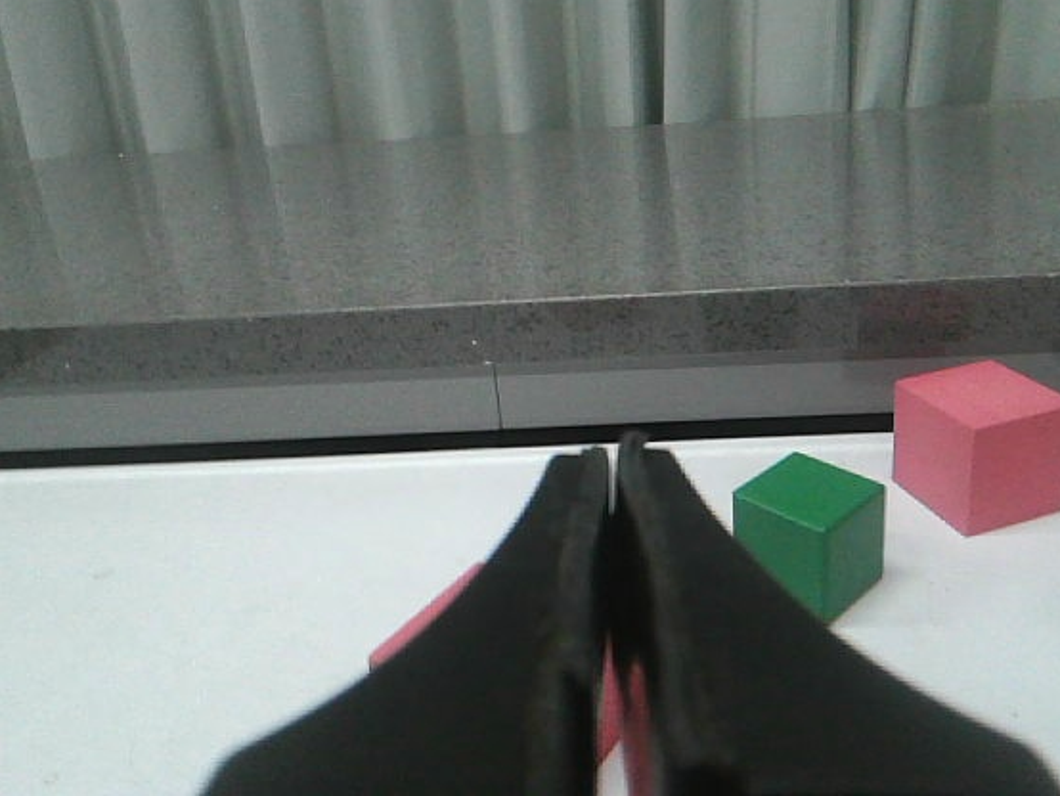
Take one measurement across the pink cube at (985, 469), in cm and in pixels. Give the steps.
Real size ~ 8.9 cm
Edges: (985, 362), (985, 530)
Size in pixels = 530 - 362 = 168 px
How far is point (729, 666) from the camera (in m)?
0.069
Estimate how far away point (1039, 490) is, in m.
0.460
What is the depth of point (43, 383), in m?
0.566
